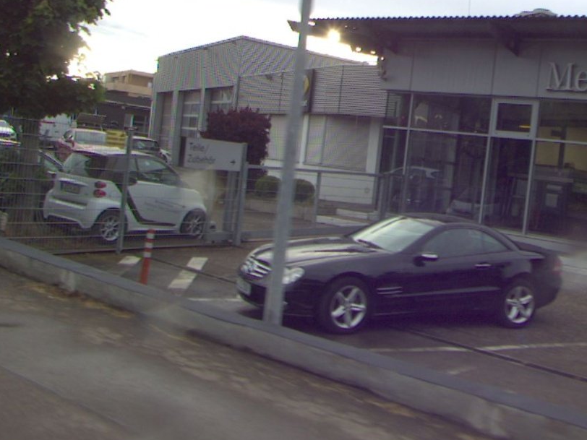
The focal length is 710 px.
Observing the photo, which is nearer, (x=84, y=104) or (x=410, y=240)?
(x=410, y=240)

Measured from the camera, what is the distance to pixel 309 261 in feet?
26.6

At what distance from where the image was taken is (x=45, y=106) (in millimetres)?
12461

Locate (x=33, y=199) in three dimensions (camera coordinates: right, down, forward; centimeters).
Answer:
(-415, -33, 1259)

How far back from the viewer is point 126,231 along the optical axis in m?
13.1

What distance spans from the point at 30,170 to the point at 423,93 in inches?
393

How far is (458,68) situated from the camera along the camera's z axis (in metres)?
17.6

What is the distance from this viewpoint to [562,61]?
15761 millimetres

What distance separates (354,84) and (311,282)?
1779 cm

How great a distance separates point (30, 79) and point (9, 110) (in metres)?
1.11

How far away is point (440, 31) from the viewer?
17379 mm

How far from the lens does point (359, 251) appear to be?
8553 millimetres

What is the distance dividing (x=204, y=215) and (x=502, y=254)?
6940 millimetres

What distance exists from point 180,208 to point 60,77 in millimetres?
3042

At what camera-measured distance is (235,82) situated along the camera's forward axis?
35055mm

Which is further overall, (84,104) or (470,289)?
(84,104)

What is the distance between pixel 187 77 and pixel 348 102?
19114mm

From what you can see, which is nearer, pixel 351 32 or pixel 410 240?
pixel 410 240

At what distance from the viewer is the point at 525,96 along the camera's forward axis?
16.4 metres

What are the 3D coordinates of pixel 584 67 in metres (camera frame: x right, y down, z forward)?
(6.67, -3.36, 15.43)

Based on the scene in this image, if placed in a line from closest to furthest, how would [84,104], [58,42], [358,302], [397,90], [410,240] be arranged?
[358,302] < [410,240] < [58,42] < [84,104] < [397,90]

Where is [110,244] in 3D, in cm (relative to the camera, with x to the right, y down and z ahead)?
(-296, 38, 1259)

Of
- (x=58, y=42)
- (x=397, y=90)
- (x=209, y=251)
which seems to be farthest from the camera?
(x=397, y=90)
